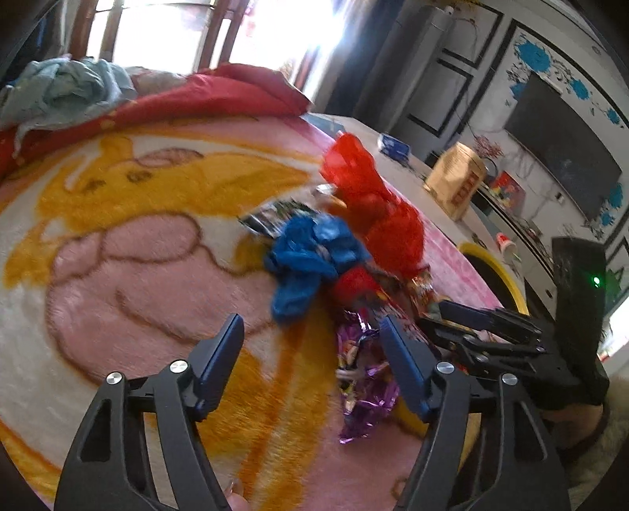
Estimate the distance from the camera to the spot at pixel (399, 283). Report lengths in centimetres. A rough figure will do.
20 cm.

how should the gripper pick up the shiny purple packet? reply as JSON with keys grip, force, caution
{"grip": "pinch a crumpled edge between the fingertips", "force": "light", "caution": "thin material may slip or tear, and other items touch it"}

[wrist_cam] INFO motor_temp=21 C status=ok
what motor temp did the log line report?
The log line reported a motor temp of 21 C.

Would you say the spot at pixel (434, 205) or the spot at pixel (376, 312) is farther from the camera?
The spot at pixel (434, 205).

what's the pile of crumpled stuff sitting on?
It's on a soft, fuzzy blanket with a yellow and pink cartoon-style print.

What is the distance between the spot at pixel (311, 373) and the crumpled purple foil wrapper seen at (362, 385), measured point to point in centimetres? A rough figure will do.
3 cm.

Please report the distance between the lens and the crumpled purple foil wrapper seen at (362, 385). Report lengths in centimetres. A rough figure will do.
12 cm.

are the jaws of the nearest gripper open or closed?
open, nothing between them

